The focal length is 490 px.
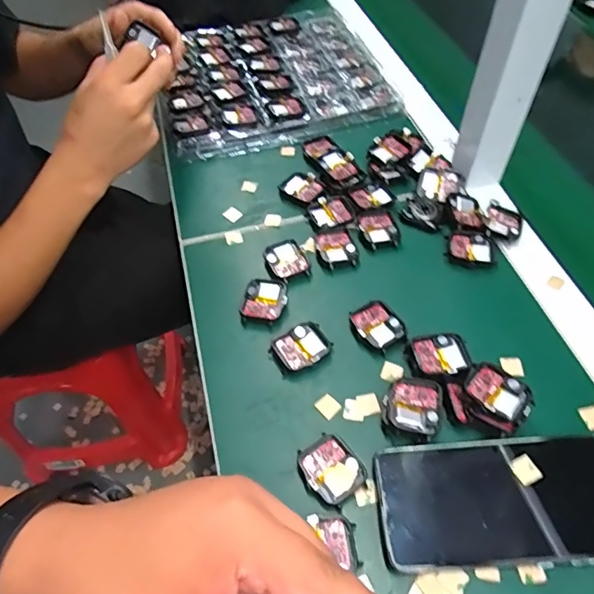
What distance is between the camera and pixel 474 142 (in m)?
0.484

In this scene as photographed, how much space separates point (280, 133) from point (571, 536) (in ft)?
1.547

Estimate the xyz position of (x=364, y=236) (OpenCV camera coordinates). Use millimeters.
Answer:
(65, -58, 477)

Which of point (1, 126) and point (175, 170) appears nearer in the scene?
point (175, 170)

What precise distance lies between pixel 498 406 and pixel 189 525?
245mm

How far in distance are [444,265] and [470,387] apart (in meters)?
0.141

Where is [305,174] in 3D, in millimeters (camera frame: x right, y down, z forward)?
(9, -133, 531)

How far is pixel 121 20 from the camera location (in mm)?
512

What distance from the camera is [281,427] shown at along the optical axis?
1.203 feet

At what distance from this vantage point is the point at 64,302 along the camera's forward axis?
0.620 metres

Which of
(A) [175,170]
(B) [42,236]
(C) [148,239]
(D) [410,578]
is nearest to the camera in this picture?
(D) [410,578]

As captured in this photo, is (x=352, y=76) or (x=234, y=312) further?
(x=352, y=76)

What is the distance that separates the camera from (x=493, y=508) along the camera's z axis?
1.050 feet

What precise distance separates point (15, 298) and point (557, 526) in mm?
518

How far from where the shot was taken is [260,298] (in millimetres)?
436

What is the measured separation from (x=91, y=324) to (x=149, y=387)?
30.8 cm

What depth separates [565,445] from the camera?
0.346m

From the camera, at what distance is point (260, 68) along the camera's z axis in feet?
2.067

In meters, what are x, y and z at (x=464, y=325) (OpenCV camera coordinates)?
(0.145, 0.025, 0.425)

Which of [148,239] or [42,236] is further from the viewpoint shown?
[148,239]

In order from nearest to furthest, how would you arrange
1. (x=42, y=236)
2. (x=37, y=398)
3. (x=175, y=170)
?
(x=42, y=236), (x=175, y=170), (x=37, y=398)

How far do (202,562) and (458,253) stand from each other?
364 millimetres

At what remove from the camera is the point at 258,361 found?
0.405 meters
